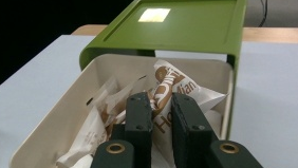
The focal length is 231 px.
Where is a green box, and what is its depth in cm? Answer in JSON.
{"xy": [175, 24], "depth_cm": 23.3}
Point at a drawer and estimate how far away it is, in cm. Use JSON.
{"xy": [59, 119], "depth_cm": 19.6}
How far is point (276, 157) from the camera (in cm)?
24.0
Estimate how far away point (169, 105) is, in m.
0.095
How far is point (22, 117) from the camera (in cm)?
37.0
